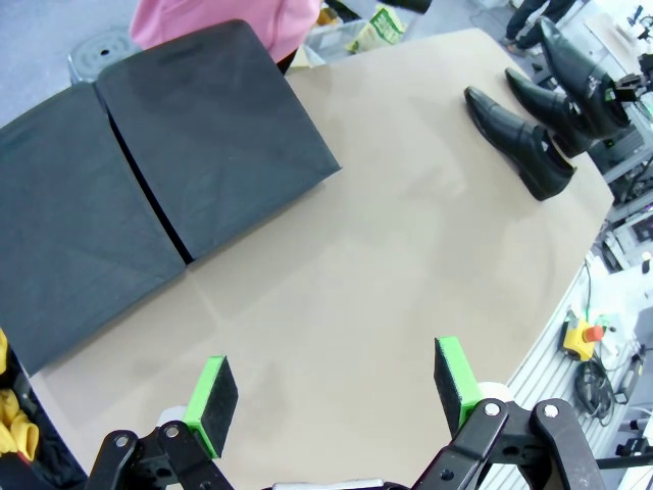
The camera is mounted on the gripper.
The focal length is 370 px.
1. How far does the point at (469, 21) lie from the point of view of this shot?
259.0 cm
2. The point at (123, 47) vs the point at (164, 258), which is nearer the lens?
The point at (164, 258)
3. Identify the one closer to the camera: the point at (560, 280) or the point at (582, 33).
The point at (560, 280)
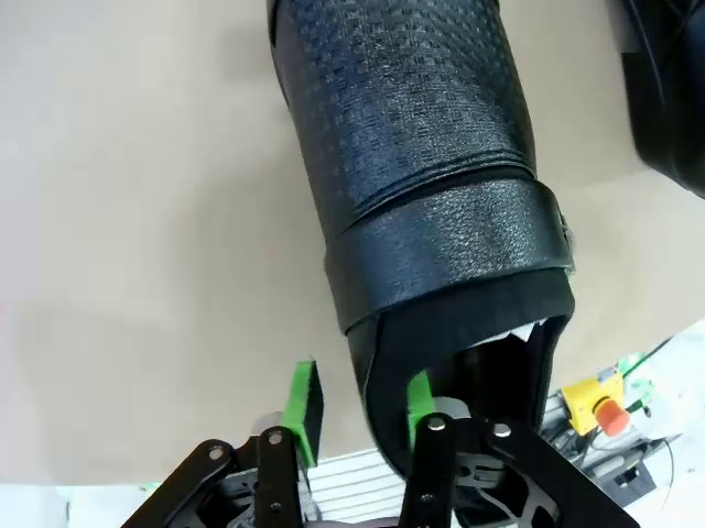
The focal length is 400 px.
4. How far does the point at (533, 359) lie from the point of view of this shot?
12.1 cm
5. The point at (195, 341) vs the point at (654, 299), which is nearer the lens?
The point at (195, 341)
6. Identify the one closer to the camera: the point at (627, 198) or the point at (596, 391).
The point at (627, 198)
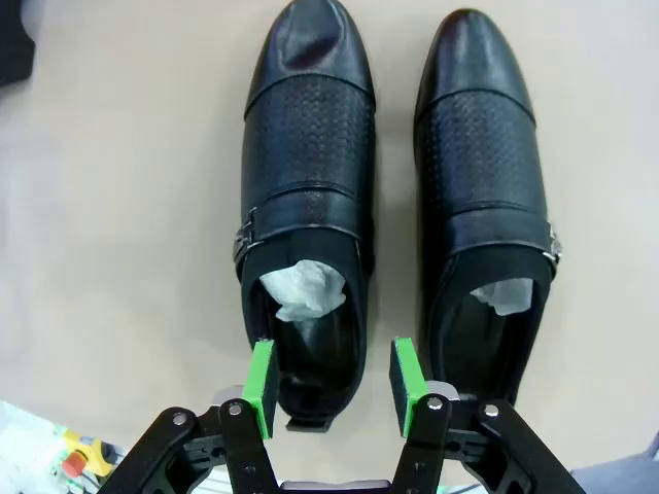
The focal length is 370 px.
7. How far does the point at (580, 243) lie from the point of view of this shot?
25.7 cm
8. The point at (553, 268) vs the point at (259, 371), which is nearer the lens?
The point at (259, 371)
9. Identify the one closer to the camera: the point at (445, 78) or the point at (583, 234).
The point at (445, 78)
